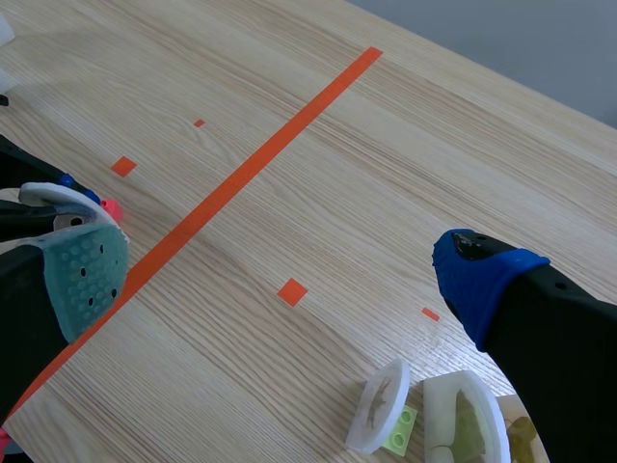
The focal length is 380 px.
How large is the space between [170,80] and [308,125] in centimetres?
17.4

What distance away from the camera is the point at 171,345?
30.2cm

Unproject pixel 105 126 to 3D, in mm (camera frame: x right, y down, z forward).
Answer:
(-225, -111, 403)

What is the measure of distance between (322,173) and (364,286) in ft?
0.419

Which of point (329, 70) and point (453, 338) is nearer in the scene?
point (453, 338)

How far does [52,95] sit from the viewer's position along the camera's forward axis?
420 mm

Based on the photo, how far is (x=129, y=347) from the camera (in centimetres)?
30.0

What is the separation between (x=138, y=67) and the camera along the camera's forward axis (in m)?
0.449

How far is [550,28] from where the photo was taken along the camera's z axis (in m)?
1.052

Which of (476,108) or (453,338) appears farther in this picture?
(476,108)

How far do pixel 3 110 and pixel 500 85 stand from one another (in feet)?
1.907

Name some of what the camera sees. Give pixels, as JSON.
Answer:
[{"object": "green brick", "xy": [400, 431]}]

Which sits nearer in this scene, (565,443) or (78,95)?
(565,443)

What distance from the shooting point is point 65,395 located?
0.280 metres

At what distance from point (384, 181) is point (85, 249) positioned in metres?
0.331

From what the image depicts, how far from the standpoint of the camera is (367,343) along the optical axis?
1.028ft

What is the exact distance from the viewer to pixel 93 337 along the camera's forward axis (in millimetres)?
301

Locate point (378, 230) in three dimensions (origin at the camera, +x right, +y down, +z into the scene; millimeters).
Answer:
(61, 0, 364)
